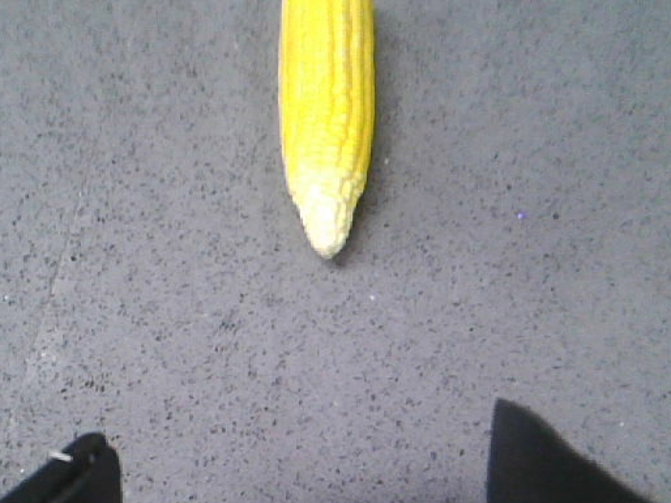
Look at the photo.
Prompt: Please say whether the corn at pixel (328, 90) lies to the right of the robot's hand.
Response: Yes.

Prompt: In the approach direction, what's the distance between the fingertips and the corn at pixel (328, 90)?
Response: 22 cm.

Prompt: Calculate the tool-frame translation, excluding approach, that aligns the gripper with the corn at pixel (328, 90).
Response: 1 cm to the right / 6 cm up.

